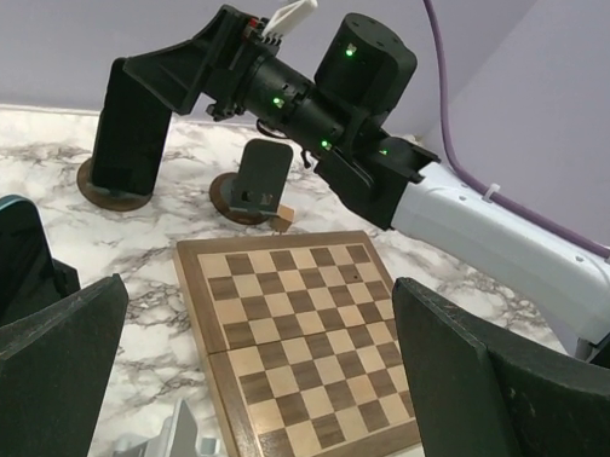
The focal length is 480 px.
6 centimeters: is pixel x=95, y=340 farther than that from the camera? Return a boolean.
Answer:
true
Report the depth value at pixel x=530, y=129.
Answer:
about 85.6 centimeters
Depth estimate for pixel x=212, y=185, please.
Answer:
about 65.4 centimeters
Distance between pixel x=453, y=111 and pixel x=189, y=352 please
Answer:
about 74.9 centimeters
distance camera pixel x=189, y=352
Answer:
about 49.3 centimeters
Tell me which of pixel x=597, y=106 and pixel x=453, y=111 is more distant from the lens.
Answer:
pixel x=453, y=111
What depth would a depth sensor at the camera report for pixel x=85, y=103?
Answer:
about 64.4 centimeters
